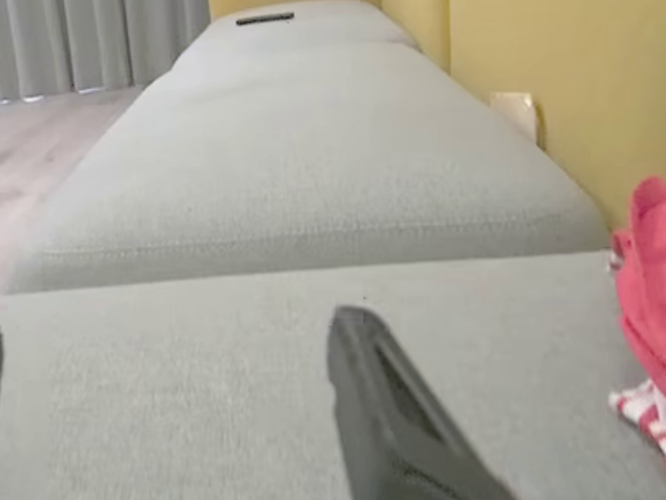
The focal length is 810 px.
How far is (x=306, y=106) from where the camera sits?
1.05 m

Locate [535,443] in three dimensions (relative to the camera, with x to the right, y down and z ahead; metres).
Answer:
(0.075, 0.074, 0.329)

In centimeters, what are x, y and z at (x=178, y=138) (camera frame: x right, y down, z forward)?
(-18.2, -13.2, 94.7)

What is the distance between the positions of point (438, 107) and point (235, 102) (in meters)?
0.27

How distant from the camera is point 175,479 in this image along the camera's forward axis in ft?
1.00

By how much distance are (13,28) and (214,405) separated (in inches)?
152.54

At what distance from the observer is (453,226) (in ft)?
2.37

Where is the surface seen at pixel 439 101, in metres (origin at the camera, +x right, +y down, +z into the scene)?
(0.127, -0.184, 1.059)

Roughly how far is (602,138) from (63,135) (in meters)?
2.40

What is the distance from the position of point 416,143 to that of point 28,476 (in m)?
0.63

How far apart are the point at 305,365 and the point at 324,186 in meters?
0.39

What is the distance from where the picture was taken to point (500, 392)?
0.36 m

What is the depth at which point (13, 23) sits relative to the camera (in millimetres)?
3730

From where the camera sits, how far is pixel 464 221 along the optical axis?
72.5 centimetres

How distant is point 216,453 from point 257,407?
3.6 centimetres

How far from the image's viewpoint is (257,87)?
118.3cm

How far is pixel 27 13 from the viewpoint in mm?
3726

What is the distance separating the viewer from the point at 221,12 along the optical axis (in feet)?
9.67
